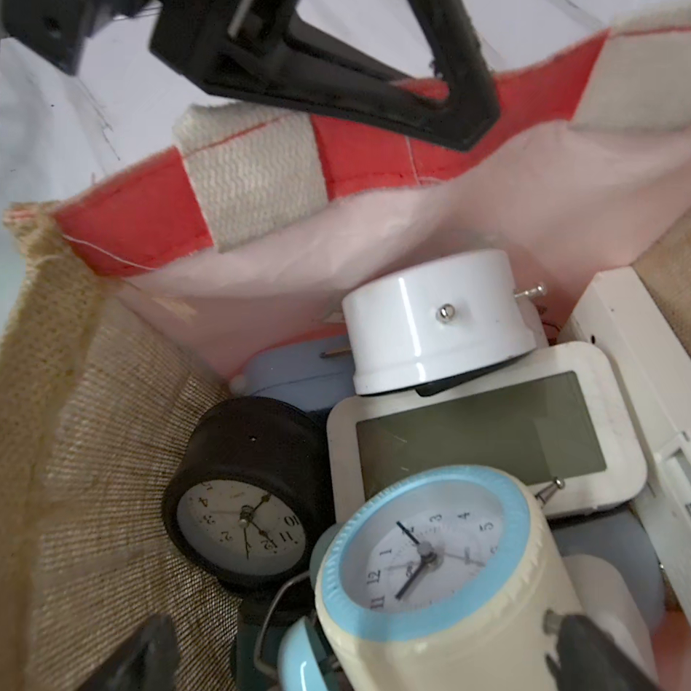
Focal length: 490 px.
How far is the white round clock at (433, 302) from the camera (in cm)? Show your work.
Real size: about 4.3 cm
Opposite edges: (424, 263), (452, 376)
Size in the image = sqrt((452 - 424)^2 + (376 - 263)^2) = 116 px
Depth = focal length * real size / size in the image = 490 * 4.3 / 116 = 18.2 cm
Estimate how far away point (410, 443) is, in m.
0.233
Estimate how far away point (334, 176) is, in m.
0.155
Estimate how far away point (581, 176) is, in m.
0.184
